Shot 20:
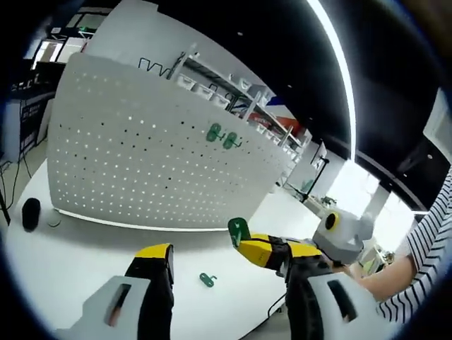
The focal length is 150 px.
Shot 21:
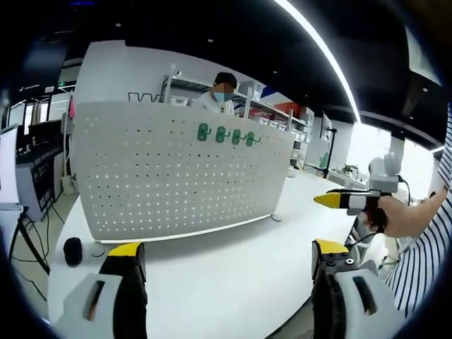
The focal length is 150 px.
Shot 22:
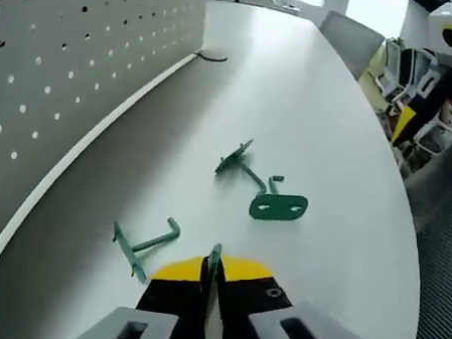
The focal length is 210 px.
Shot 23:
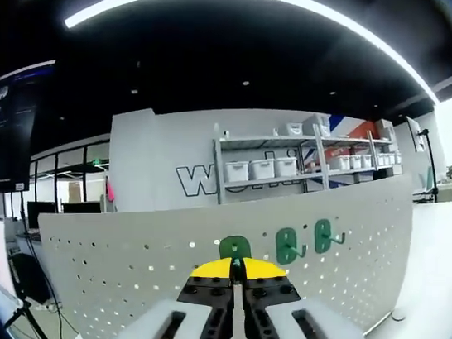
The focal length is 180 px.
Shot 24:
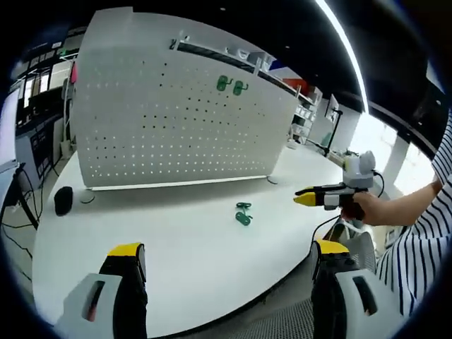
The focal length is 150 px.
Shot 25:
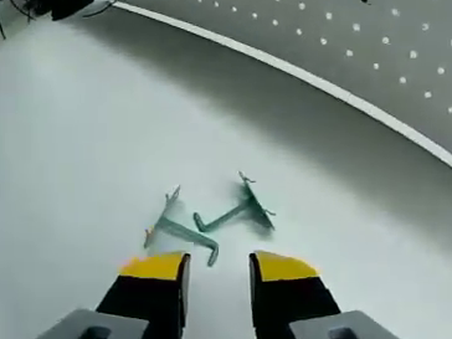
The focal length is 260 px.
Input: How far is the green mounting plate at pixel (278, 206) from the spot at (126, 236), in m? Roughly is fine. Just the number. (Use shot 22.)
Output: 0.11
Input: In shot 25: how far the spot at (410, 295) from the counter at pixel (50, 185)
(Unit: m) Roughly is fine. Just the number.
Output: 0.28
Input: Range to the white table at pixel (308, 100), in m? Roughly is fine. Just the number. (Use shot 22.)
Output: 0.30
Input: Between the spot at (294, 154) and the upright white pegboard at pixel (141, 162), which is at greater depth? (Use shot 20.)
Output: spot at (294, 154)
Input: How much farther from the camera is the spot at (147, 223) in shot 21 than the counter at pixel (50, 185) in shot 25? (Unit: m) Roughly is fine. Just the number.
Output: 0.17
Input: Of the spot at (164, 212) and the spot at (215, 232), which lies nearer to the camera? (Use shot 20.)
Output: spot at (164, 212)
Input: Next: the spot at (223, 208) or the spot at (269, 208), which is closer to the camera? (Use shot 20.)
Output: spot at (223, 208)
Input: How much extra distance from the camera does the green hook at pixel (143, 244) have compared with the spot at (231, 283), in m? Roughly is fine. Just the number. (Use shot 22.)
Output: 0.04
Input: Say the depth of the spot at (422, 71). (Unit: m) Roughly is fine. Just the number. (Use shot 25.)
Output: 0.15
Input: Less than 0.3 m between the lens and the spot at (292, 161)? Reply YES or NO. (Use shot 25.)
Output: YES
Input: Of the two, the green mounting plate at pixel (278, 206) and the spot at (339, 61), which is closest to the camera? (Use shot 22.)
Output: green mounting plate at pixel (278, 206)
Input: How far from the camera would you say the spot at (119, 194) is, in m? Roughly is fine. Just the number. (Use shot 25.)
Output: 0.18
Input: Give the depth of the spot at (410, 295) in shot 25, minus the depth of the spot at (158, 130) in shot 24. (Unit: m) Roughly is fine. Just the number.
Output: -0.20
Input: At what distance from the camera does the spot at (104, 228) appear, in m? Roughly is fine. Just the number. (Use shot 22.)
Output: 0.13
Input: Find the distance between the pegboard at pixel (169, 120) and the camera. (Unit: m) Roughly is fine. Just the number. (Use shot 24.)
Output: 0.33
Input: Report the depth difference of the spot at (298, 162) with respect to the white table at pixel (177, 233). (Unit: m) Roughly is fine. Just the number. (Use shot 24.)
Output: 0.74
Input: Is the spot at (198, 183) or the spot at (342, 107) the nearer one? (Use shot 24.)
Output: spot at (198, 183)
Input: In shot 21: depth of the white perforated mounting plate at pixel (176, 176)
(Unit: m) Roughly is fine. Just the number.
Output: 0.36
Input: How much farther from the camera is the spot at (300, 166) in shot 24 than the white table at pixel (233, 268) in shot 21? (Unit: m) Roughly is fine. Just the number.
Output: 0.61
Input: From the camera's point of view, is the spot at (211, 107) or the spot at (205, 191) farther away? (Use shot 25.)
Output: spot at (211, 107)
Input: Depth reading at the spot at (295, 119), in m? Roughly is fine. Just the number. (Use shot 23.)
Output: 3.11
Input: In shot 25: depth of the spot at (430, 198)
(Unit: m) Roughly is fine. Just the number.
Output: 0.17
